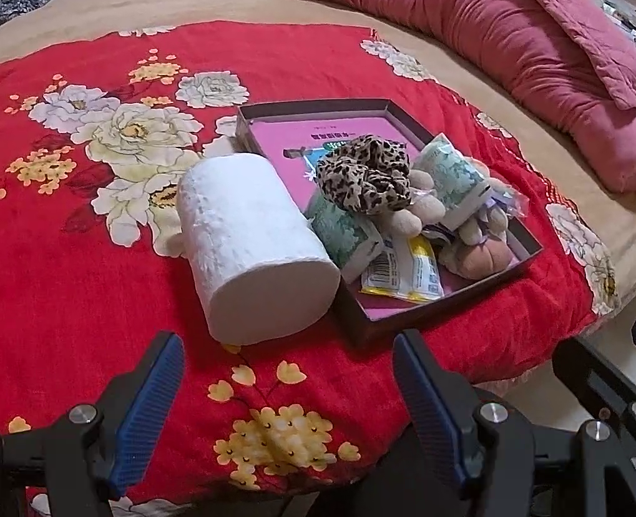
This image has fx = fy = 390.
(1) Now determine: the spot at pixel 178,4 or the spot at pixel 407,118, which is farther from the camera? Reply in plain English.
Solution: Comparing the spot at pixel 178,4 with the spot at pixel 407,118, the object at greater depth is the spot at pixel 178,4.
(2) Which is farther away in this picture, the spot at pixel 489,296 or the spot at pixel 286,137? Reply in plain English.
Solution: Between the spot at pixel 286,137 and the spot at pixel 489,296, the one that lies farther from the camera is the spot at pixel 286,137.
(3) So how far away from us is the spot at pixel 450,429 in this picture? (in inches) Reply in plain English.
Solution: The depth at the spot at pixel 450,429 is 3.1 inches.
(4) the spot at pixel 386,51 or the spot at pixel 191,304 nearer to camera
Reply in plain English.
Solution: Of the spot at pixel 386,51 and the spot at pixel 191,304, the shallower in depth is the spot at pixel 191,304.
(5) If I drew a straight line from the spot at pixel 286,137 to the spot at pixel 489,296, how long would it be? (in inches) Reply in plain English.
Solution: As the crow flies, the spot at pixel 286,137 to the spot at pixel 489,296 is 11.2 inches.
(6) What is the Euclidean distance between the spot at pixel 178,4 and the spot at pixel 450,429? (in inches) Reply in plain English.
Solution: From the spot at pixel 178,4 to the spot at pixel 450,429 it is 45.3 inches.
